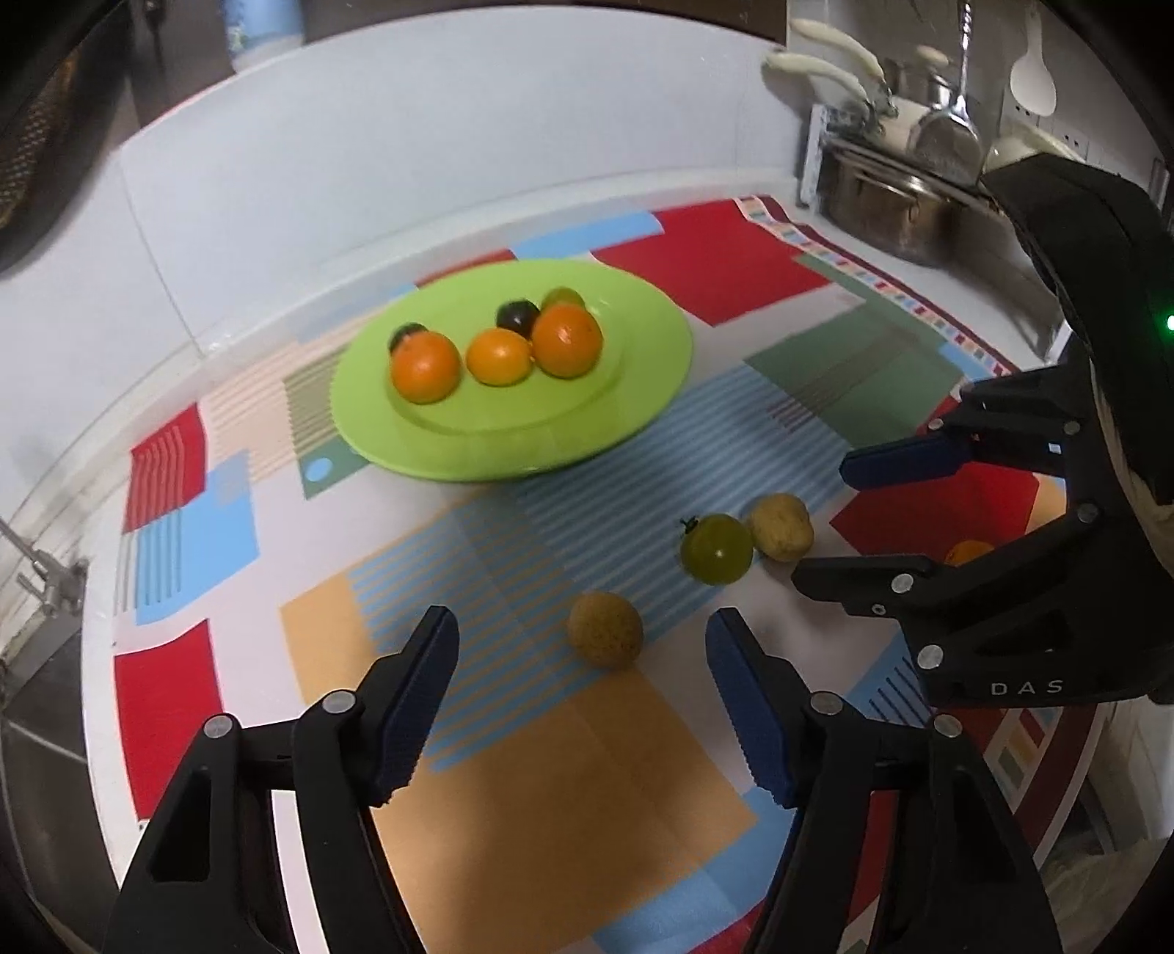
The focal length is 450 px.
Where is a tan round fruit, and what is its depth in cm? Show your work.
Position in the image: (605, 627)
Opposite edges: (567, 630), (643, 630)
Apparent span = 643 - 567 = 76 px
Real span ≈ 2.6 cm
Distance from the camera = focal length · real span / apparent span = 450 · 2.6 / 76 = 15.4 cm
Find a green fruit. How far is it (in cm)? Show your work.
Position in the image: (715, 544)
Opposite edges: (716, 514), (716, 585)
Apparent span = 585 - 514 = 71 px
Real span ≈ 2.7 cm
Distance from the camera = focal length · real span / apparent span = 450 · 2.7 / 71 = 17.1 cm
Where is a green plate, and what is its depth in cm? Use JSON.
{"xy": [544, 422], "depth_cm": 22.4}
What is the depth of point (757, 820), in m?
0.119
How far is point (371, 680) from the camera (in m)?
0.081
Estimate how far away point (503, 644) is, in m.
0.165
